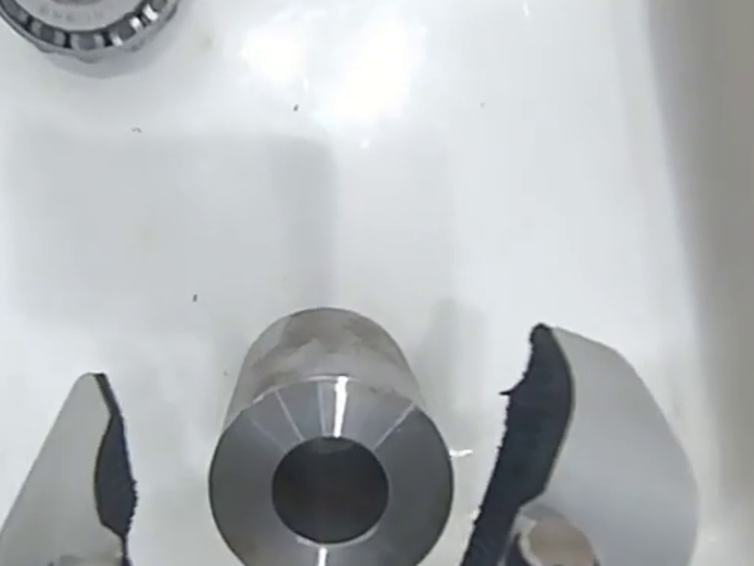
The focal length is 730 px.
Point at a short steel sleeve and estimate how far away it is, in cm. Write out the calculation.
Location: (331, 468)
Edge pixels: (213, 508), (423, 410)
Size in the image = √((423 − 213)² + (508 − 410)²) = 232 px
Real size ≈ 3.4 cm
Depth = focal length × real size ÷ size in the image = 730 × 3.4 ÷ 232 = 10.7 cm
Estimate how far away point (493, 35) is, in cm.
13.4
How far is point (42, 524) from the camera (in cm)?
9.4
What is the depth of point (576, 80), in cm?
13.6
